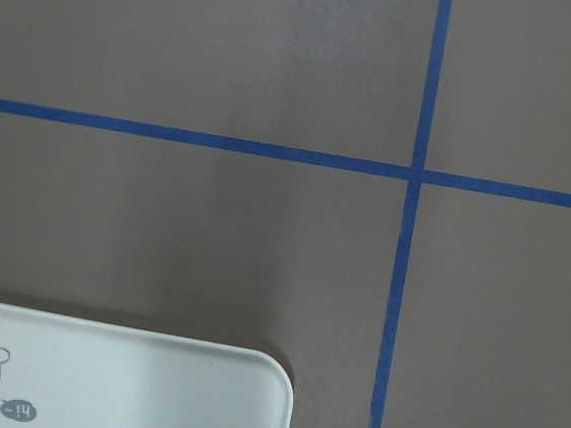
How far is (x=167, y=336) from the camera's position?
34.8 cm

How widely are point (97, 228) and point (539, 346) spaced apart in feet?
1.133

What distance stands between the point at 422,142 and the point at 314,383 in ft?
0.653

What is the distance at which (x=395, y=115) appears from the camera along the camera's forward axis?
353 mm

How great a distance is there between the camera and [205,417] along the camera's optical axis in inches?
13.73

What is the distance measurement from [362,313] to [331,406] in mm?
73

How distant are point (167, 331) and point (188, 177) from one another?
4.67 inches

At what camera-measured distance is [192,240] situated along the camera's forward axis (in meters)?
0.355

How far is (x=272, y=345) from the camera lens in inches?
13.84

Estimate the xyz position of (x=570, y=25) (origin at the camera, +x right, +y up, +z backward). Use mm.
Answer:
(216, 143, -350)

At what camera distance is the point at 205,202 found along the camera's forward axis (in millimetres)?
356

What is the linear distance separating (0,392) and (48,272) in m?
0.098

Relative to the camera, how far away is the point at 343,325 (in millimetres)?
350

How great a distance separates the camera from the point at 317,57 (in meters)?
0.355

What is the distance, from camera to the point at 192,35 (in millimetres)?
359

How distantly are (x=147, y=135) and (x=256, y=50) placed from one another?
106 mm

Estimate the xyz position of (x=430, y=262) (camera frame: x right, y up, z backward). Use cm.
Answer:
(10.9, -3.6, -34.9)

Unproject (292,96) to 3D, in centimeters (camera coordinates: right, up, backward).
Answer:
(0.5, 9.0, -35.5)
